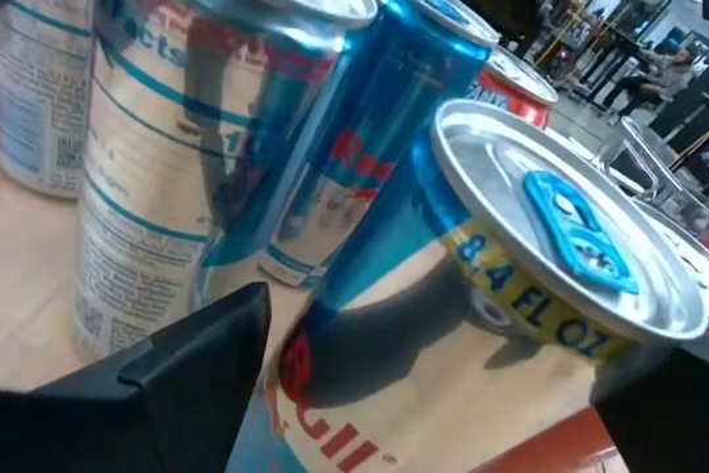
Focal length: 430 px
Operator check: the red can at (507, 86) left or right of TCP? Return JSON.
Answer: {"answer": "right"}
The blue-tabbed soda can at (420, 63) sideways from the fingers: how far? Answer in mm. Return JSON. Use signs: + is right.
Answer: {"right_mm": 4}
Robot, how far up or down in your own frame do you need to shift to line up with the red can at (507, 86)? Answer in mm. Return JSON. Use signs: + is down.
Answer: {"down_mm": -52}
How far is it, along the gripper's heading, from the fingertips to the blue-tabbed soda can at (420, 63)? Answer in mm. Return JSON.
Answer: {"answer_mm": 48}
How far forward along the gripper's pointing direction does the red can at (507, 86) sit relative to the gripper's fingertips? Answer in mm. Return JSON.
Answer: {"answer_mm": 95}
